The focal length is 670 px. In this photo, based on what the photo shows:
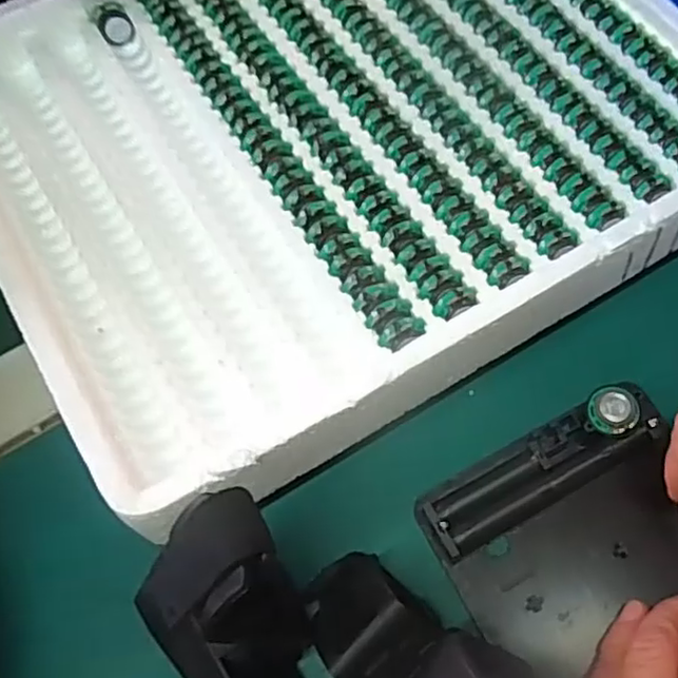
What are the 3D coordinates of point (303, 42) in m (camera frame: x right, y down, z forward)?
(-0.011, -0.140, 0.360)

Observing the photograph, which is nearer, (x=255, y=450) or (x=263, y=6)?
(x=255, y=450)

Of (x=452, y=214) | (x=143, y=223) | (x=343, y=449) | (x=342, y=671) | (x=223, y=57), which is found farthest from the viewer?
(x=223, y=57)

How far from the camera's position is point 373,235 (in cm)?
29.2

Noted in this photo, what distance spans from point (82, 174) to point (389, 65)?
0.503 feet

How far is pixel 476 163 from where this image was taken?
0.990 ft

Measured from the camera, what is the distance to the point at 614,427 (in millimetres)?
245

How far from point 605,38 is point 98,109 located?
251 millimetres

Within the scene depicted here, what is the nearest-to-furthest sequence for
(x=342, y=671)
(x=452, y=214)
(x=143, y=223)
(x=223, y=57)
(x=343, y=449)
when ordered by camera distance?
(x=342, y=671), (x=343, y=449), (x=452, y=214), (x=143, y=223), (x=223, y=57)

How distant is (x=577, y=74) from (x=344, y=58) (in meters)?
0.11

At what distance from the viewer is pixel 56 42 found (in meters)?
0.40

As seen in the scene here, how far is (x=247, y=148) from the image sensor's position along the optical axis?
0.33 metres

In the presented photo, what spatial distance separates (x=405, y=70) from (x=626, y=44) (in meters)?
0.11

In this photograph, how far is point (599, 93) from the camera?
1.016ft

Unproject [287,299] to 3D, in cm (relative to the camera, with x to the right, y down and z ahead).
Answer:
(-1.8, -1.4, 30.4)

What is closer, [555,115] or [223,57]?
[555,115]

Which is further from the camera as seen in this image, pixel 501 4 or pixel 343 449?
pixel 501 4

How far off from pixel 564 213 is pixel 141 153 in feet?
0.67

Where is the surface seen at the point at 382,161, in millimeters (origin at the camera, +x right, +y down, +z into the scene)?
(23, -76, 312)

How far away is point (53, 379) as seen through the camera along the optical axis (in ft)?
0.88

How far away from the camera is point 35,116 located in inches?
14.99

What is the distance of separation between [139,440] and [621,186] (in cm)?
22.3

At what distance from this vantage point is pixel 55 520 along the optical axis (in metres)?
0.29
